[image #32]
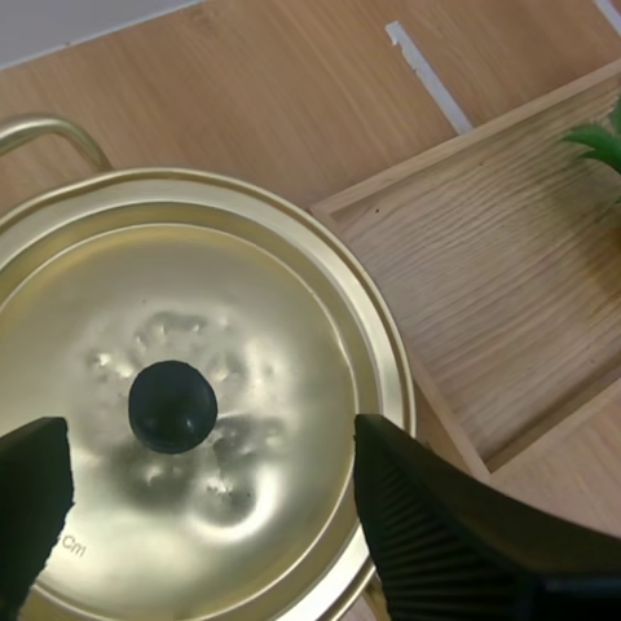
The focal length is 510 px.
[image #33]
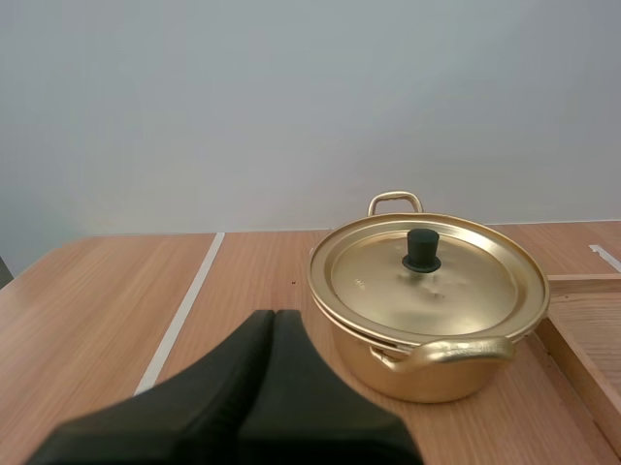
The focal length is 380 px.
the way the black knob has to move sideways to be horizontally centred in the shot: left.
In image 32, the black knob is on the left.
